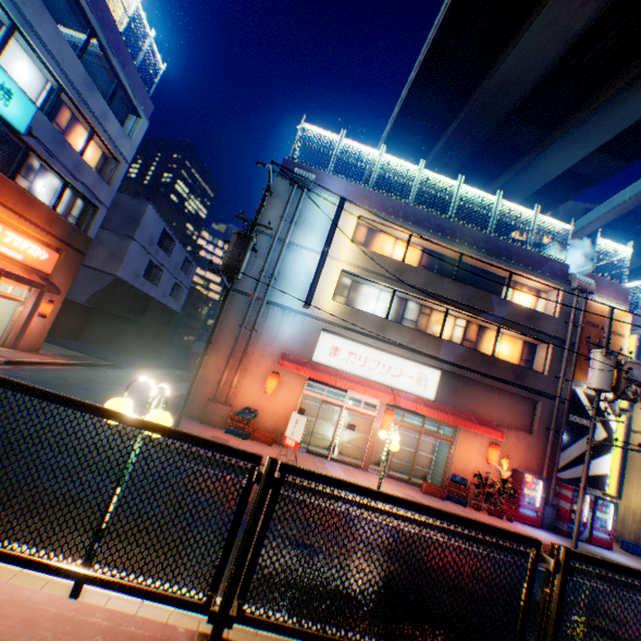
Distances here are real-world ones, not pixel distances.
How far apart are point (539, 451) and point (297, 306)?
13.3 metres

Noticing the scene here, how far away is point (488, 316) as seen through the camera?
56.1 feet

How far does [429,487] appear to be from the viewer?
14748 mm

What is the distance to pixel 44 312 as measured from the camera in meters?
17.5

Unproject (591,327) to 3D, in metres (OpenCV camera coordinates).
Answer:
(13.75, 0.32, 17.53)

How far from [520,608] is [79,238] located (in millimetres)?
22568

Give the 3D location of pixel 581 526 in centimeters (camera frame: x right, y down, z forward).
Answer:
(1150, 904, 1540)

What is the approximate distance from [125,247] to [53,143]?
1080 cm

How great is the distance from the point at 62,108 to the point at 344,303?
15550mm

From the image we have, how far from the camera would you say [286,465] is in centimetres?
284

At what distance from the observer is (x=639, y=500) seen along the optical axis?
17580 mm

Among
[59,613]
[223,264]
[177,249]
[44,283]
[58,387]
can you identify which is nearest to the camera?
[59,613]

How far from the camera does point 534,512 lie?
15.2m

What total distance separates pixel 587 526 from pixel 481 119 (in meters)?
25.3

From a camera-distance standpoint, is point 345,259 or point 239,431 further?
point 345,259

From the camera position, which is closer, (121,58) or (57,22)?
(57,22)

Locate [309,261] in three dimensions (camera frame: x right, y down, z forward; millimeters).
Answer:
(-511, -2769, 16312)

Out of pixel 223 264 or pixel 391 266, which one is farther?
pixel 391 266

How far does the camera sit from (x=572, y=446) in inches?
650

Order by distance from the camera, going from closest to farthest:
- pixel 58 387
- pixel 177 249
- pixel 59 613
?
1. pixel 59 613
2. pixel 58 387
3. pixel 177 249

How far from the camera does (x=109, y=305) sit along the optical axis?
25213mm

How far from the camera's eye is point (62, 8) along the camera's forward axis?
45.6 feet

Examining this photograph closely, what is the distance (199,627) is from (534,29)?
2712 cm
